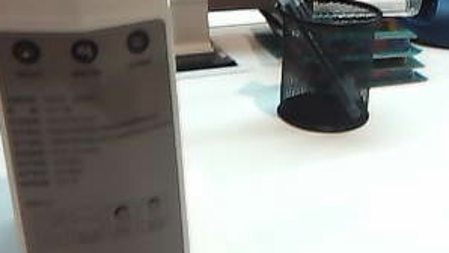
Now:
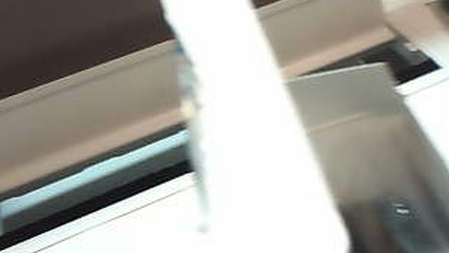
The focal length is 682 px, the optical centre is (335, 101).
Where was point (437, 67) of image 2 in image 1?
[235, 64]
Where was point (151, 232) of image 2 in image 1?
out of view
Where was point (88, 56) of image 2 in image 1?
out of view
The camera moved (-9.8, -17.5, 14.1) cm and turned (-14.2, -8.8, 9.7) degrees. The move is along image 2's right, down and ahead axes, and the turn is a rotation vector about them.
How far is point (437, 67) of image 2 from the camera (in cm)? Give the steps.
Same point in image 1: (235, 64)
Lens distortion: small
With the camera's turn undone = (235, 64) rotated by (14.2, 8.8, -9.7) degrees = (319, -100)
Disparity in y = -100 - 67 = -167 px
Pixels from centre = -100 - 101 = -201 px
Depth = (focal length * move down - pixels from centre * move ahead) / disparity = (682 * (-17.5) - (-201) * 14.1) / (-167) = (-11935 - (-2834.1)) / (-167) = -9100.9 / (-167) = 54.5 cm
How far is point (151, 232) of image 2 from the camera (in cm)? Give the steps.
Same point in image 1: out of view, so can't triangulate
Estimated depth: about 45.3 cm
